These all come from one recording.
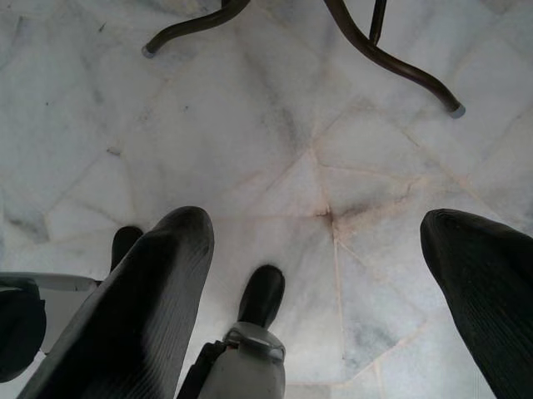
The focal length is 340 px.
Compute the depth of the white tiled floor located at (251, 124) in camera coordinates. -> 681 mm
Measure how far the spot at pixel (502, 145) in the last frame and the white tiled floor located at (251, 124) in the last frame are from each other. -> 490 mm
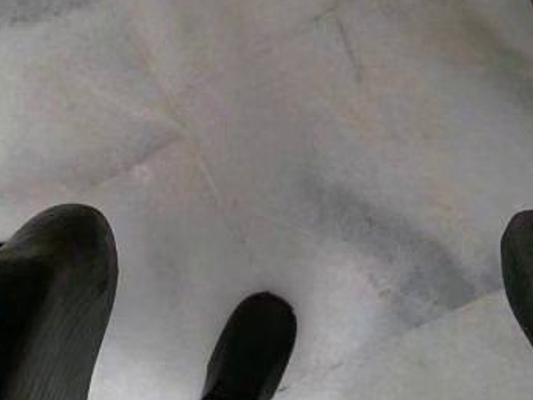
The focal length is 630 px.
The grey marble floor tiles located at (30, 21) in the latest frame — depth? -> 664 mm
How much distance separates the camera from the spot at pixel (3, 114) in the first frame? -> 728 mm
